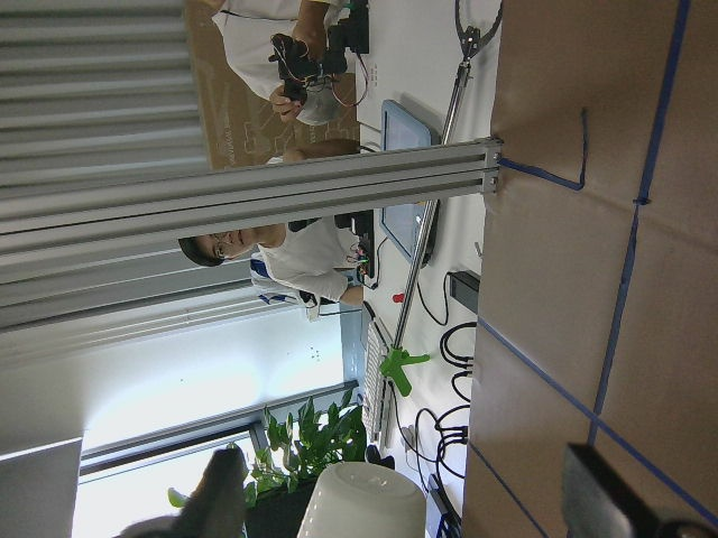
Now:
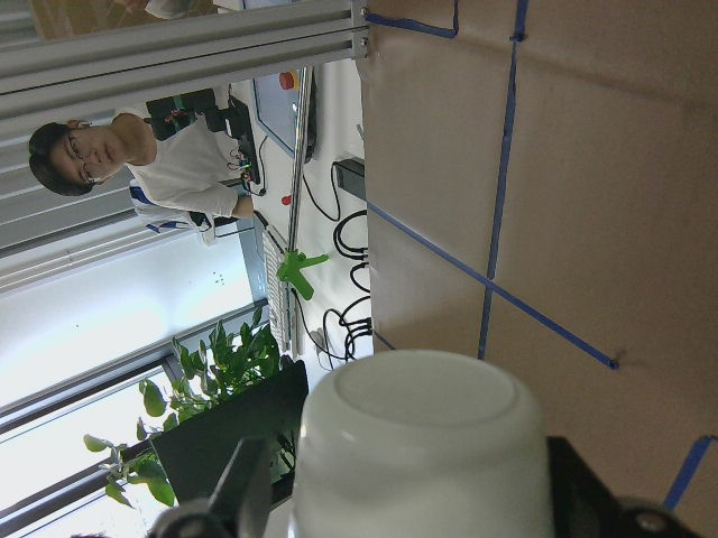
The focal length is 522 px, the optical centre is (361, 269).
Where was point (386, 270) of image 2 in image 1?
[490, 385]
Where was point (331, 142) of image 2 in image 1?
[448, 254]
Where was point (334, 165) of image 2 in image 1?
[448, 274]
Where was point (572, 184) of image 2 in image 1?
[688, 340]
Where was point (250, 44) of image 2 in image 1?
[395, 179]
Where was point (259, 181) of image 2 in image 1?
[373, 275]
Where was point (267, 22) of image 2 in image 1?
[412, 163]
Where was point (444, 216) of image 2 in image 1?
[555, 345]
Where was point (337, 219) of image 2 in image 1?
[444, 324]
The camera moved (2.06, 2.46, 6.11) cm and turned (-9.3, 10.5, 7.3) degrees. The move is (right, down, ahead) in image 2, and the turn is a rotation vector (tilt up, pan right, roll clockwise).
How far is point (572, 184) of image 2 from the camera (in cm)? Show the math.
Same point in image 1: (688, 340)
Lens distortion: small
Corrected for the turn = (688, 340) rotated by (9.3, -10.5, -7.3) degrees = (567, 220)
Shift in y = 220 − 184 = 36 px
Pixels from centre = 220 − 269 = -49 px
Depth = (focal length × move down − pixels from centre × move ahead) ÷ shift = (522 × 2.46 − (-49) × 6.11) ÷ 36 = (1284.12 − (-299.39)) ÷ 36 = 1583.51 ÷ 36 = 44.0 cm
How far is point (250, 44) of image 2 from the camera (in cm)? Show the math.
Same point in image 1: (395, 179)
Lens distortion: small
Corrected for the turn = (395, 179) rotated by (9.3, -10.5, -7.3) degrees = (280, 90)
Shift in y = 90 − 44 = 46 px
Pixels from centre = 90 − 269 = -179 px
Depth = (focal length × move down − pixels from centre × move ahead) ÷ shift = (522 × 2.46 − (-179) × 6.11) ÷ 46 = (1284.12 − (-1093.69)) ÷ 46 = 2377.81 ÷ 46 = 51.7 cm
